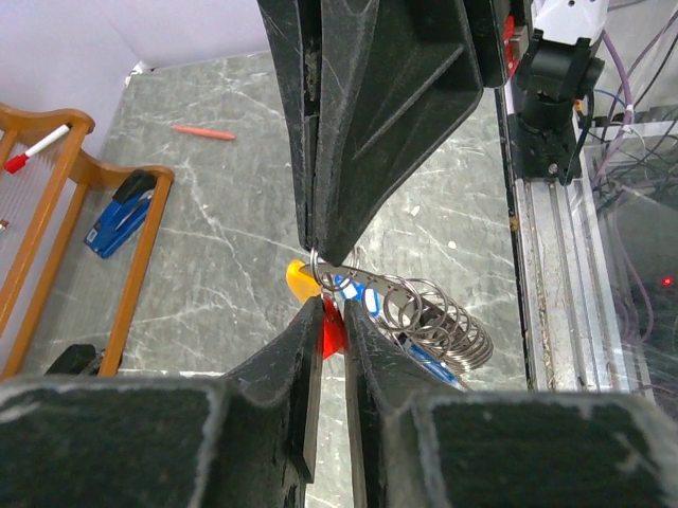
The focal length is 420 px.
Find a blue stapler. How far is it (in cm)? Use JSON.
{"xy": [123, 216], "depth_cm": 65.1}
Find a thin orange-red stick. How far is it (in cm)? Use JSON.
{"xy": [196, 131], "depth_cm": 73.3}
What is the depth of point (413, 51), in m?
0.130
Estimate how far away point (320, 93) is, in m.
0.123
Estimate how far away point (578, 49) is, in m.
0.431
